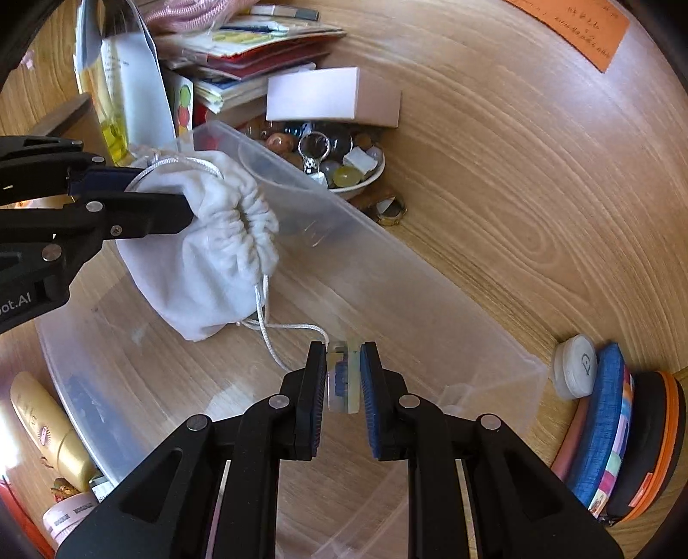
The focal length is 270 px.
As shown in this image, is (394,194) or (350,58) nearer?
(350,58)

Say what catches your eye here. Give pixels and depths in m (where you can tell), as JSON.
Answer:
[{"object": "pouch", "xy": [202, 253], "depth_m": 0.113}, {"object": "white disc", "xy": [576, 365]}, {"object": "bin", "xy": [387, 266], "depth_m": 0.132}, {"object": "white box", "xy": [331, 99], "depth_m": 0.127}, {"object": "gold bottle", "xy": [47, 430]}]

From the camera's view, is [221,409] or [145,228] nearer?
[145,228]

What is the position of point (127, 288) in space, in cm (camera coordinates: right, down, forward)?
(-15.9, 0.2, 15.3)

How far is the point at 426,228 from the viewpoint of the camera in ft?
0.775

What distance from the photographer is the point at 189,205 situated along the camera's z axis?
0.095 meters

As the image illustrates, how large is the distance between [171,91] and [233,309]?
171 mm

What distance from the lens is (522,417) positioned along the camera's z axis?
91mm

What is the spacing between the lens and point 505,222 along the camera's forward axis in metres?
0.186

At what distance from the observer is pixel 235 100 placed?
137 millimetres

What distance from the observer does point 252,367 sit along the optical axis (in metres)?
0.151

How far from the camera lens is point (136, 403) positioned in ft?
0.397

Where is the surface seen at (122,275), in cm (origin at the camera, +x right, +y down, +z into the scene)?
(-16.9, -0.8, 15.6)

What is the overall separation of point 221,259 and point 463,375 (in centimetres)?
15.3

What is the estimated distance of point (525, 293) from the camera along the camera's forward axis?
0.213 m

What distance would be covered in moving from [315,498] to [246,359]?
9.8 centimetres

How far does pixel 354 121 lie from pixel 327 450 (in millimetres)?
196

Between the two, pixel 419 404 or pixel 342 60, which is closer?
pixel 419 404
